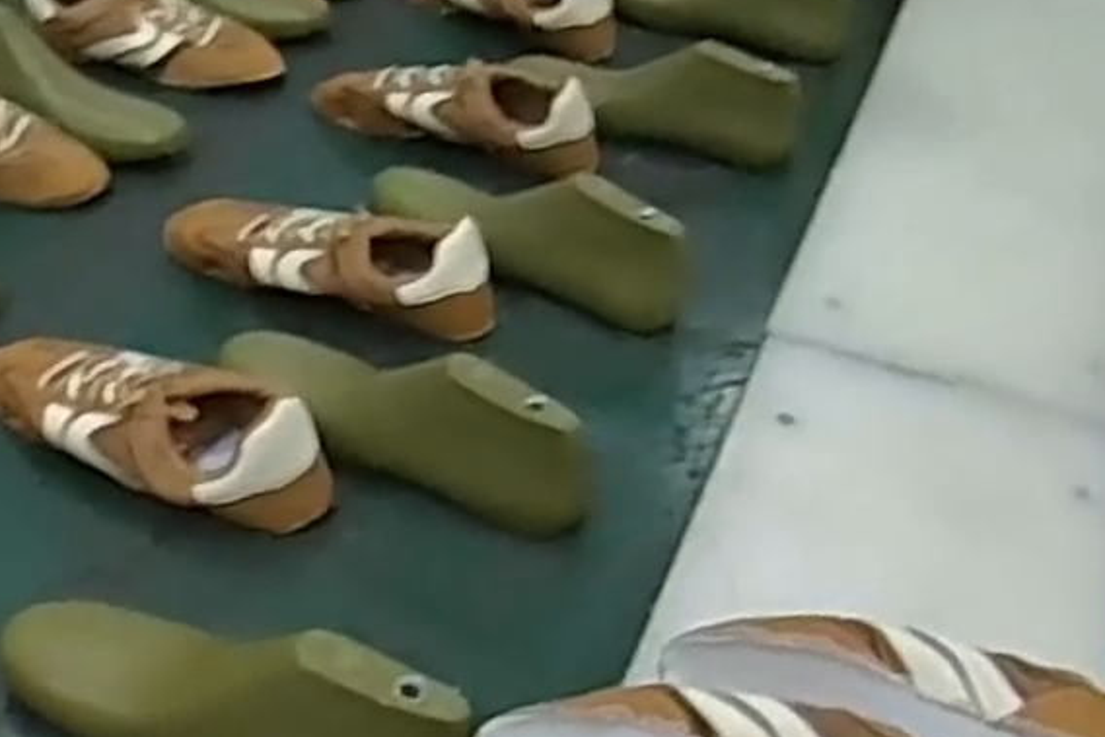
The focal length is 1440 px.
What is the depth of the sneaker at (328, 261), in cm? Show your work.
Edges: (166, 251), (491, 280)
Actual size across the view ≈ 24.5 cm
Size in the image = √((491 - 166)² + (280 - 251)²) = 326 px
Depth = focal length × actual size / size in the image = 1440 × 24.5 / 326 = 108.2 cm
